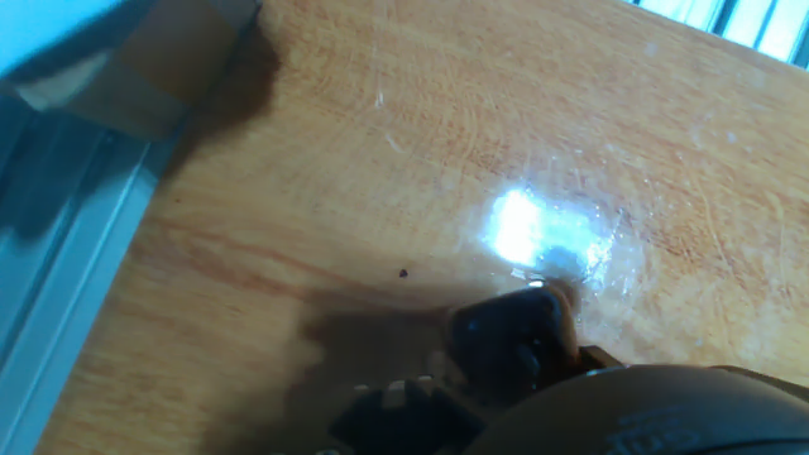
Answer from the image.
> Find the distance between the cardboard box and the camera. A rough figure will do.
Looks like 26cm.
